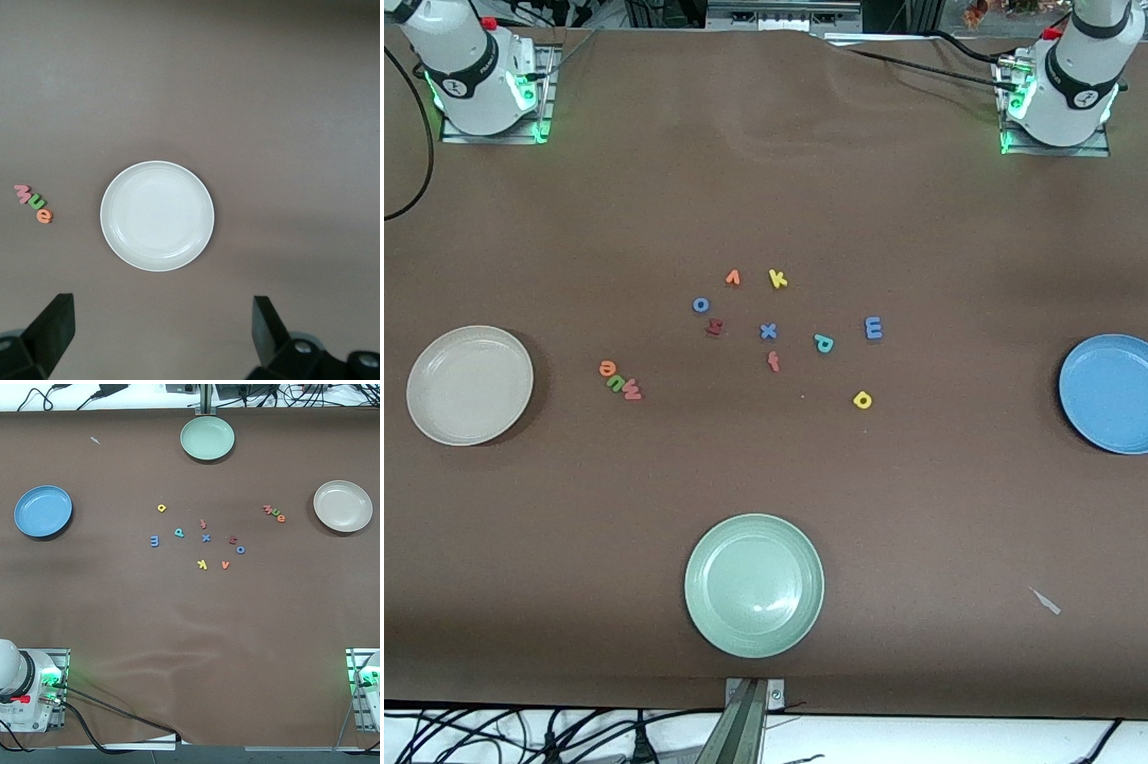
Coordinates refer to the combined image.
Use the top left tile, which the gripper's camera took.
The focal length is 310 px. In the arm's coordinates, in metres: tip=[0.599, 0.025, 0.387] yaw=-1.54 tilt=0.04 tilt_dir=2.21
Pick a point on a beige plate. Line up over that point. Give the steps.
Beige plate: pixel (157, 215)
Where the gripper would land: (185, 194)
Offset right in the picture ≈ -0.051 m
Offset up in the picture ≈ -0.037 m
Picture right, in the arm's axes = (cos(yaw), sin(yaw)) = (cos(-1.54), sin(-1.54)) = (0.031, -1.000)
Picture up, in the arm's axes = (-sin(yaw), cos(yaw)) = (1.000, 0.031)
Move = offset right × picture right + offset up × picture up = -0.051 × (0.031, -1.000) + (-0.037) × (1.000, 0.031) = (-0.039, 0.050) m
Goal = tip + move = (0.599, 0.025) + (-0.039, 0.050) = (0.560, 0.075) m
Length of the move = √((-0.039)² + 0.050²) = 0.063 m
Lined up already (within 0.02 m)? 0.063 ≥ 0.02, so no
